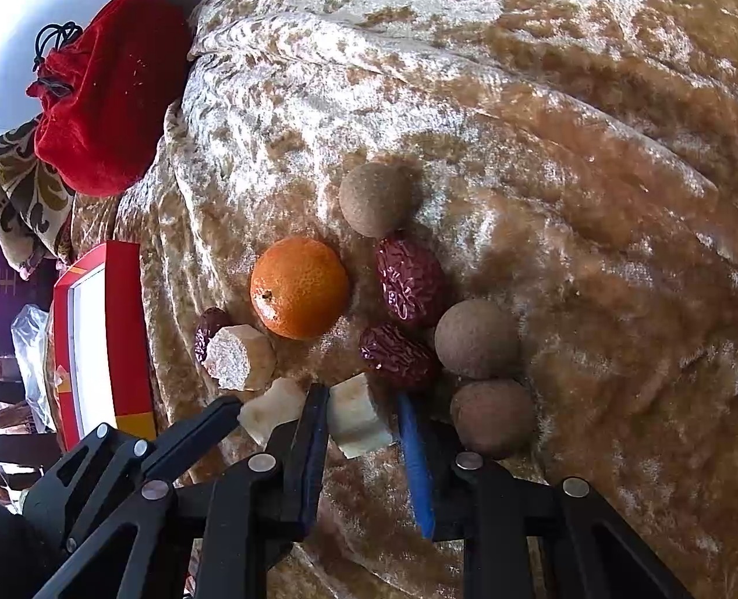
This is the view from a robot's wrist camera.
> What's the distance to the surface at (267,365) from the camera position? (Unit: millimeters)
roughly 142 mm
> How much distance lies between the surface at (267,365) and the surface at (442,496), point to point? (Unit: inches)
roughly 3.7 in
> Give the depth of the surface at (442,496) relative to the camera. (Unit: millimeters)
roughly 71 mm
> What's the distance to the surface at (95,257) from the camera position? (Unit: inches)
roughly 8.6 in
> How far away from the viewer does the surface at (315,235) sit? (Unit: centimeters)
roughly 12.9 cm
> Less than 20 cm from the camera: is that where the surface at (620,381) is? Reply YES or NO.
YES
